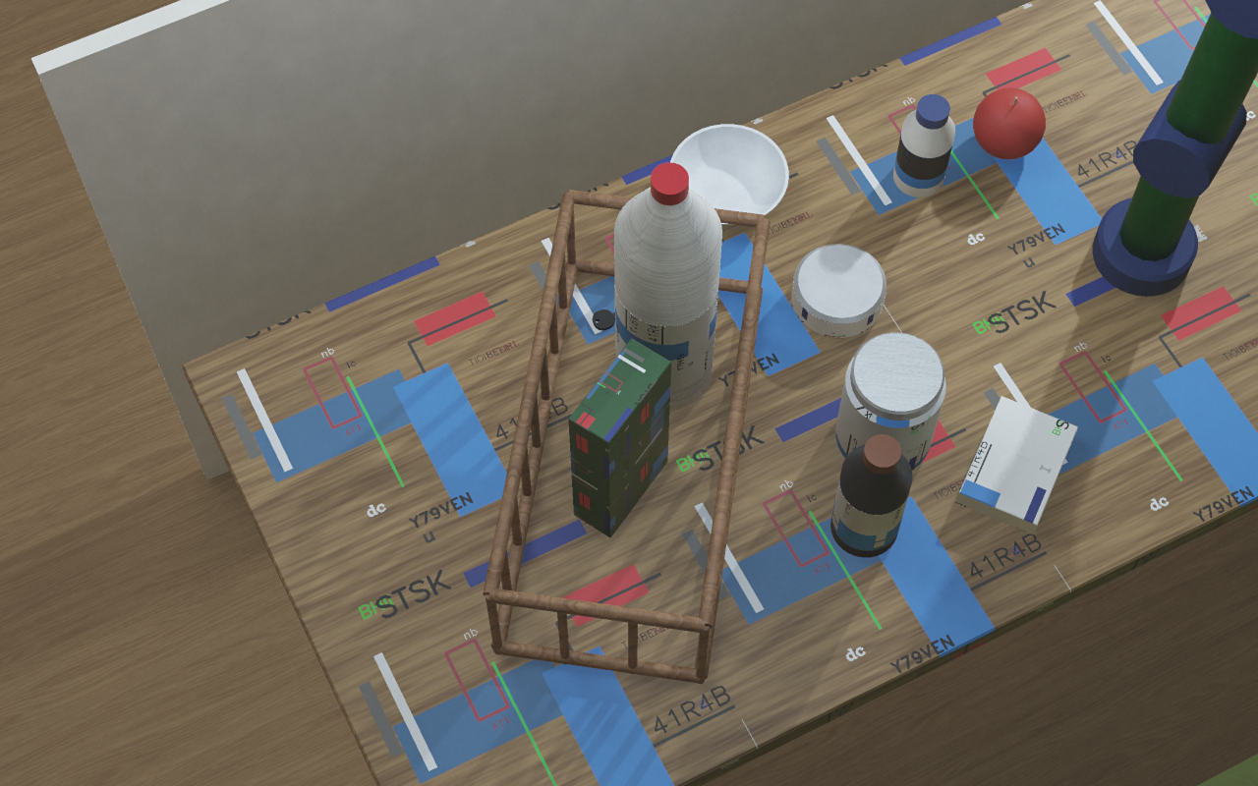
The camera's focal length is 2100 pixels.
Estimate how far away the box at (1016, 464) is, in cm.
181.5
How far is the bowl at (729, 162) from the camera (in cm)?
204.3
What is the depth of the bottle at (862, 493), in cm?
173.5
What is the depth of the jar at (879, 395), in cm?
176.1
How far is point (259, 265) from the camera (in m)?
2.282
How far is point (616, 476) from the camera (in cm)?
174.0
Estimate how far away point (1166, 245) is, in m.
1.900
